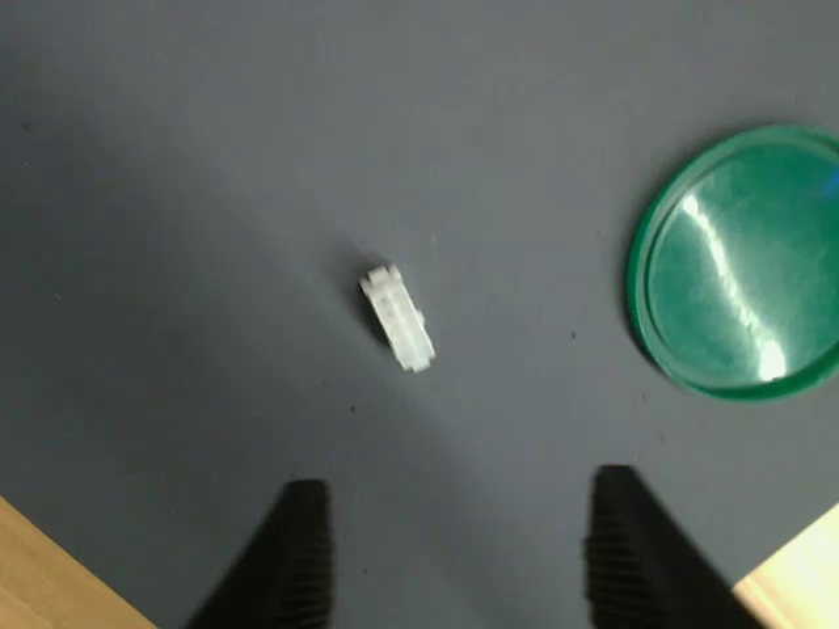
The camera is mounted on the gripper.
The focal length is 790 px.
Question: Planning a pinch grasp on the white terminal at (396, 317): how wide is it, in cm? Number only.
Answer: 1.1

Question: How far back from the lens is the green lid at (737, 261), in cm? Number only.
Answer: 25.0

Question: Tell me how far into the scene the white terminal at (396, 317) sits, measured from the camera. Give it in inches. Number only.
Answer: 8.7

